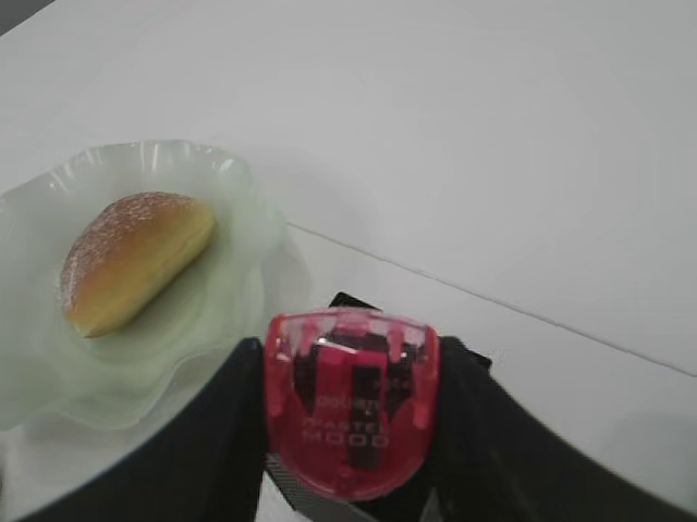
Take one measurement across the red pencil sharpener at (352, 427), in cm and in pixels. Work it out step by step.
True span ≈ 4.0 cm
Edges: (352, 307), (352, 500)
Span in the image = 500 − 307 = 193 px
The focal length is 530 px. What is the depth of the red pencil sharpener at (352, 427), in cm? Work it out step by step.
Distance = focal length × true span ÷ span in the image = 530 × 4.0 ÷ 193 = 11.0 cm
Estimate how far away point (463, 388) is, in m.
0.092
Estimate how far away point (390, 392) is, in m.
0.106
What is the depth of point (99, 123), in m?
0.518
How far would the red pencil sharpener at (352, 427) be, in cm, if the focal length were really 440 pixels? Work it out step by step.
Distance = focal length × true span ÷ span in the image = 440 × 4.0 ÷ 193 = 9.1 cm
